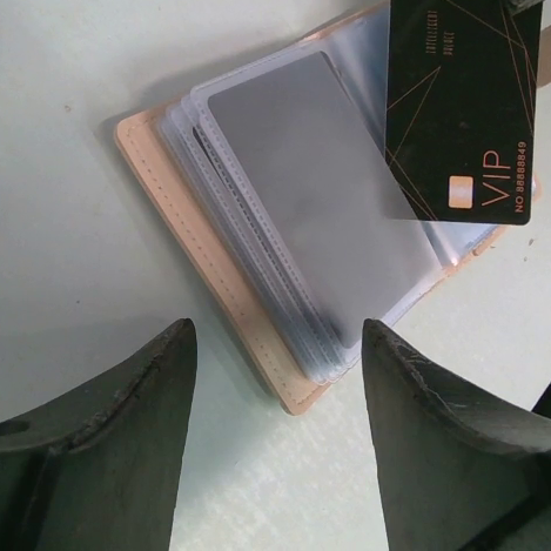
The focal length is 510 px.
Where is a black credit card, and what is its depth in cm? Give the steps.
Location: (465, 46)
Opposite edges: (388, 101), (534, 107)
Size in pixels = √((534 - 388)² + (107 - 101)²) = 146 px
True size ≈ 5.0 cm
Depth = focal length × true size / size in pixels = 510 × 5.0 / 146 = 17.5 cm
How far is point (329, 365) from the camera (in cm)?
15.6
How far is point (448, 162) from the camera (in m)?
0.175
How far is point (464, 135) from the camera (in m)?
0.174
